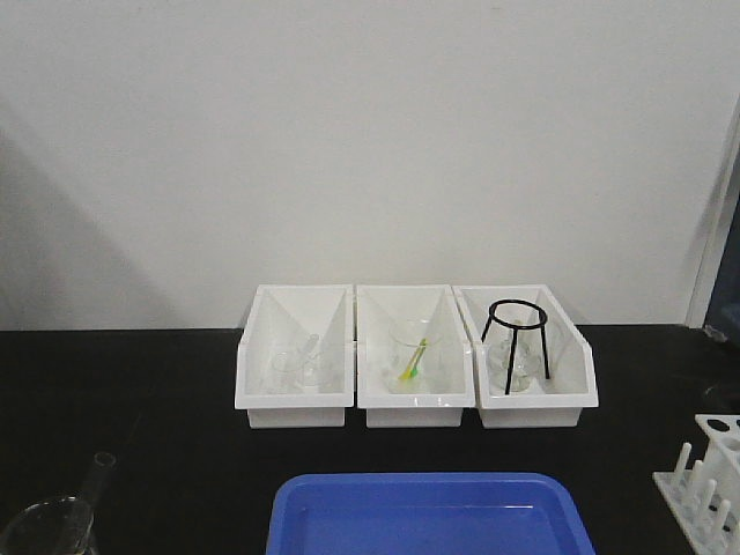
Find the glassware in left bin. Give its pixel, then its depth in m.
(301, 371), 0.880 m
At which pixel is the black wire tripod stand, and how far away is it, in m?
(493, 319), 0.929 m
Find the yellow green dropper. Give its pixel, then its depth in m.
(411, 372), 0.860 m
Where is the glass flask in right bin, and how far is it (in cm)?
(528, 378), 87.1 cm
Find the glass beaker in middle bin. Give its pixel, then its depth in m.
(412, 347), 0.943 m
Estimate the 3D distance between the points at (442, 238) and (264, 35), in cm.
41.9
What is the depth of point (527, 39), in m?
0.839
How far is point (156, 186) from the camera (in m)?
0.917
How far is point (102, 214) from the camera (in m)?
0.937
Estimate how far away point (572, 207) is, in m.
0.949
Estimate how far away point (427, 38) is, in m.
0.833
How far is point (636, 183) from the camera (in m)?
0.933
